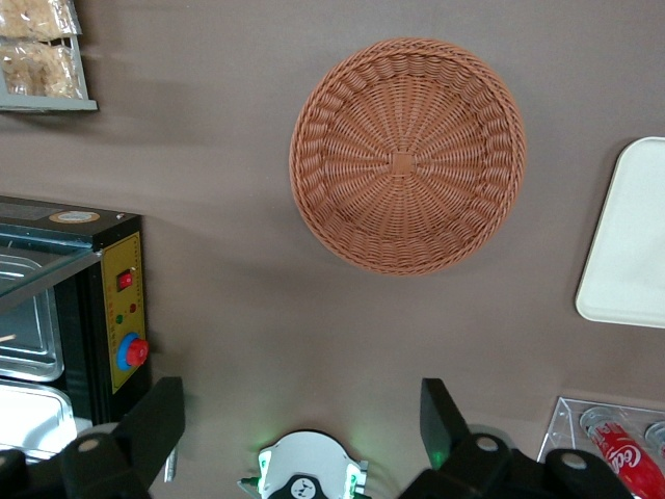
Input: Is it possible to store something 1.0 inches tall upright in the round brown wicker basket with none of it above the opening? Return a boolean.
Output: true
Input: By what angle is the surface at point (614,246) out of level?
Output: 1°
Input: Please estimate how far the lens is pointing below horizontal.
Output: 71°
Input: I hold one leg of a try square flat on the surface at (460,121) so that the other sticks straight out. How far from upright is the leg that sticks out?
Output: 2°
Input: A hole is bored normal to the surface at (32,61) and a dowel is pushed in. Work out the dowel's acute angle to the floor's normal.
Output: 17°
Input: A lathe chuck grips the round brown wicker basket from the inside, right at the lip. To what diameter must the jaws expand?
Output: 10.8 inches
